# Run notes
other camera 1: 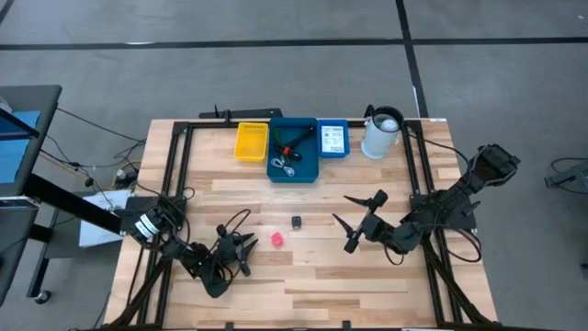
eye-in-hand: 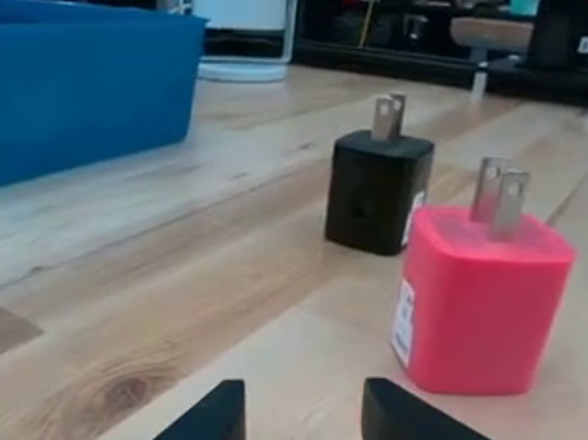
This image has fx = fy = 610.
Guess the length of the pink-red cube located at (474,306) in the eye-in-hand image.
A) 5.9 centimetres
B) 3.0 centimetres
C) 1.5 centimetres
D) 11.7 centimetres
A
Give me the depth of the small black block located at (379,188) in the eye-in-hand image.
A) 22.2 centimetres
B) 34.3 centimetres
A
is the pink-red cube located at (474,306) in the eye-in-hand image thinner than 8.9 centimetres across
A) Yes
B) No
A
